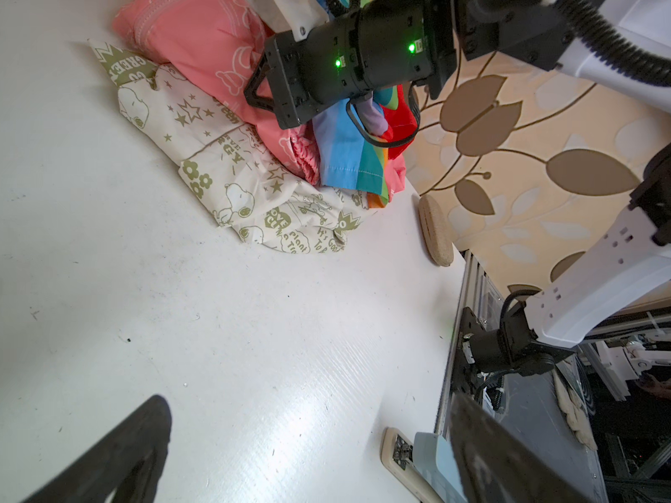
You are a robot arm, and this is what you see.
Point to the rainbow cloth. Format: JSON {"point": [349, 148]}
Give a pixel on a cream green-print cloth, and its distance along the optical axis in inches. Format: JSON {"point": [241, 187], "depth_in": 11.0}
